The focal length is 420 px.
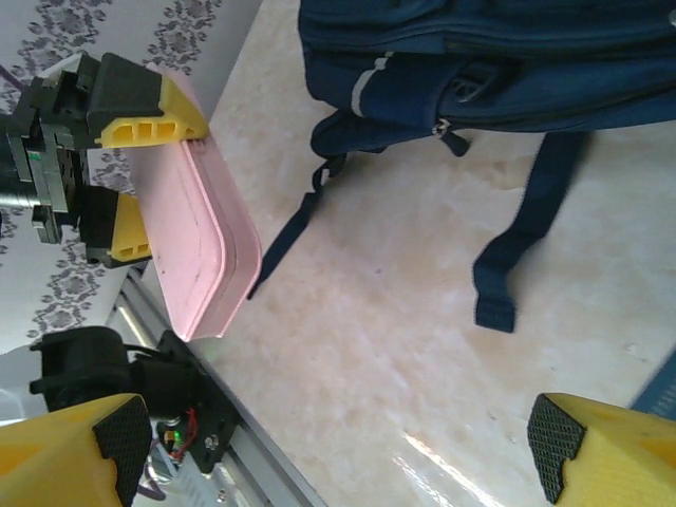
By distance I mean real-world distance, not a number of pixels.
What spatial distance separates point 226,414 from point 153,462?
160 mm

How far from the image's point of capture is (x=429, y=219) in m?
0.320

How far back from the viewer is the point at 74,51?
56.5 centimetres

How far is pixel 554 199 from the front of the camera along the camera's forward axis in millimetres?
258

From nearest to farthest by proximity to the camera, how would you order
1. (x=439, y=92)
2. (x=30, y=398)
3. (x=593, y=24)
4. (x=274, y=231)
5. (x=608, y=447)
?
(x=608, y=447) < (x=593, y=24) < (x=439, y=92) < (x=30, y=398) < (x=274, y=231)

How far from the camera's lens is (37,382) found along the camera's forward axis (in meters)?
0.344

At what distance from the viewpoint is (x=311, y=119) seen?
0.464 m

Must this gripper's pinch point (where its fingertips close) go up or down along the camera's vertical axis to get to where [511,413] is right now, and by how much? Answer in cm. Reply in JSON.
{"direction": "down", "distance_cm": 5.6}

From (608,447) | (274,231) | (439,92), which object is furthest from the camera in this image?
(274,231)

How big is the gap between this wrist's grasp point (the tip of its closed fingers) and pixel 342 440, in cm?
24.8

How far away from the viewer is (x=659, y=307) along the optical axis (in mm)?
210

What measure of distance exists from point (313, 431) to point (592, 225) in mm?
254

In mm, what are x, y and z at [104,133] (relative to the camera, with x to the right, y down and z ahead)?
(-128, -68, 225)

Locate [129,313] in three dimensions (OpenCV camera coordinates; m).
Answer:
(-0.332, 0.088, 0.656)

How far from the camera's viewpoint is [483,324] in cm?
26.6

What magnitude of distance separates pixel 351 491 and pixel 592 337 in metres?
0.196

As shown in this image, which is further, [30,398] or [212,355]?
[212,355]

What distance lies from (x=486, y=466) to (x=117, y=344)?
1.135 feet

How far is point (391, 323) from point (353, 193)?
0.131 m

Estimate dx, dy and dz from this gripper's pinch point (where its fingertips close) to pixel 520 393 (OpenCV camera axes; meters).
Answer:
(0.107, 0.044, 0.150)

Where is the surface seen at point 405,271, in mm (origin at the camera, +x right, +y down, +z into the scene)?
(52, 11, 323)

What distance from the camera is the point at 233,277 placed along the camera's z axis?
22.2 centimetres

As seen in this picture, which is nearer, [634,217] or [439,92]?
[634,217]

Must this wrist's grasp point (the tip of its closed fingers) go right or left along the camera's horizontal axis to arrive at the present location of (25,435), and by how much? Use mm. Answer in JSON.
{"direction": "left", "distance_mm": 55}

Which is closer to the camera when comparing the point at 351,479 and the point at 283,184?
the point at 351,479

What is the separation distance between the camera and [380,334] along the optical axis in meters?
0.322

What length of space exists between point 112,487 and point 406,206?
29.1 cm
